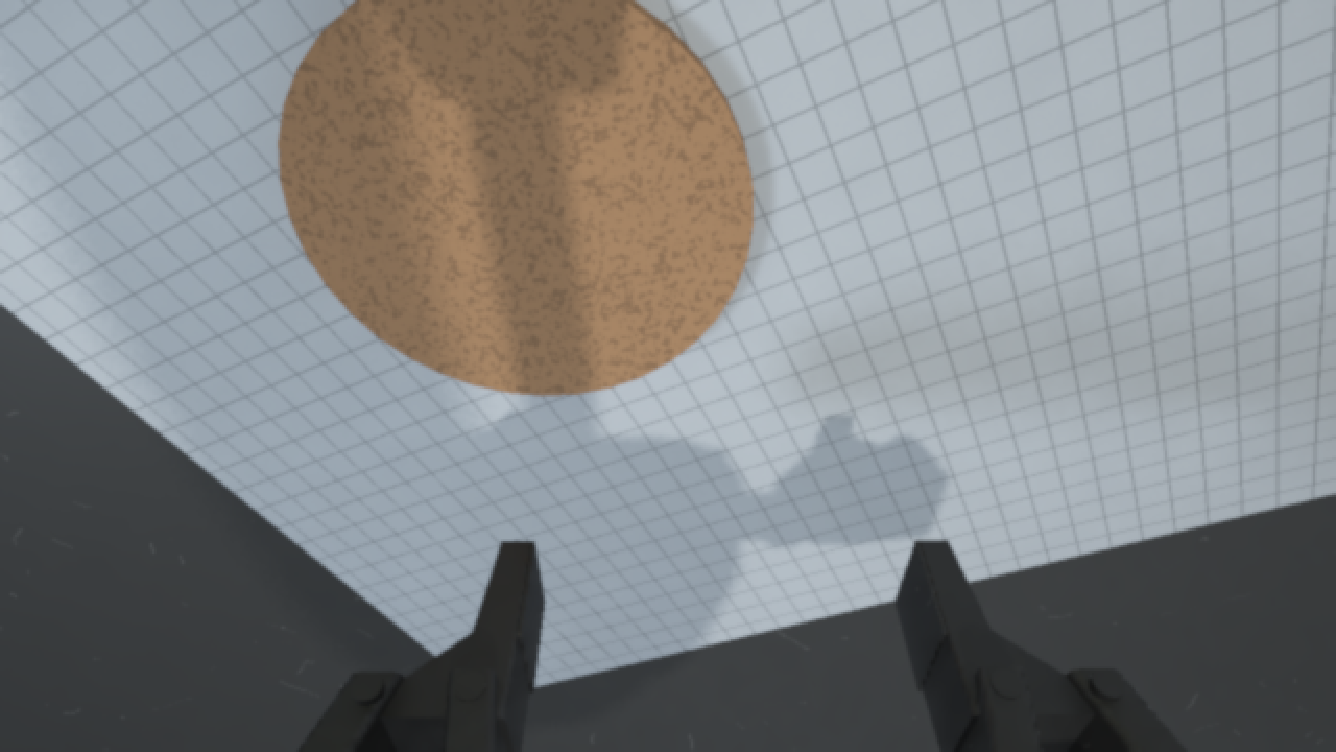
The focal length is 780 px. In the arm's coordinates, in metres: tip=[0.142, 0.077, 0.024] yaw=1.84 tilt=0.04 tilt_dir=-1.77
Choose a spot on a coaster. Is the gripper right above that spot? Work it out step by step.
Coaster: pixel (518, 186)
Where the gripper would land: (716, 386)
Error right in the picture ≈ -0.040 m
Error up in the picture ≈ 0.053 m
Picture right, in the arm's axes = (cos(yaw), sin(yaw)) = (cos(1.84), sin(1.84)) = (-0.266, 0.964)
Picture up, in the arm's axes = (-sin(yaw), cos(yaw)) = (-0.964, -0.266)
Move = error right * picture right + error up * picture up = -0.040 * (-0.266, 0.964) + 0.053 * (-0.964, -0.266) = (-0.040, -0.053) m
Target = tip + move = (0.142, 0.077) + (-0.040, -0.053) = (0.102, 0.024) m
Distance to move = sqrt((-0.040)^2 + (-0.053)^2) = 0.066 m
Lined up (within 0.02 m)? 0.066 >= 0.02, so no
